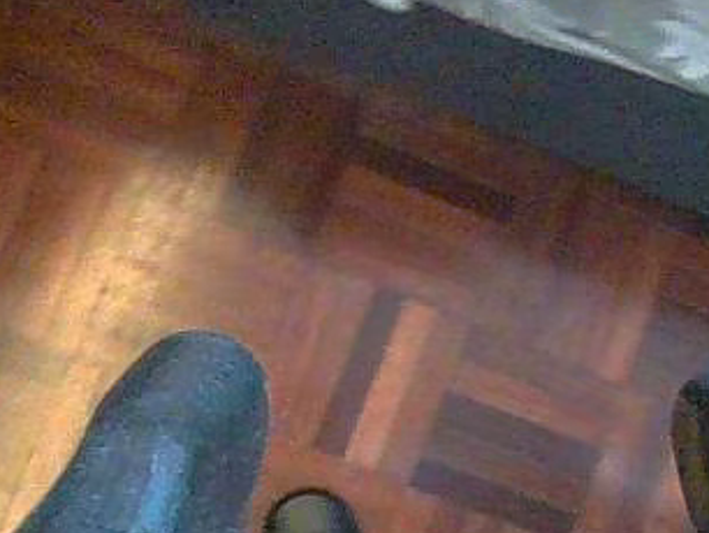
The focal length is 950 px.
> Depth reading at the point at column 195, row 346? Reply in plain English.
9.4 cm or so.
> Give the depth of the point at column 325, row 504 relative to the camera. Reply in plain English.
66.1 cm from the camera.
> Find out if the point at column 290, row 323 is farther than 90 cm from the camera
no
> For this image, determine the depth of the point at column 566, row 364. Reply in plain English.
The point at column 566, row 364 sits about 68.6 cm away.
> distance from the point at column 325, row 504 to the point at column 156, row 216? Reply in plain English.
About 23.7 cm apart.
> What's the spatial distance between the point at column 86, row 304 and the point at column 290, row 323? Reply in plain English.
The distance is about 14.3 cm.
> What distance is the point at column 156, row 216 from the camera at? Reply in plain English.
67.5 cm.
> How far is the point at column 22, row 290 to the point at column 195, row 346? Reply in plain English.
Straight line: 60.9 cm.
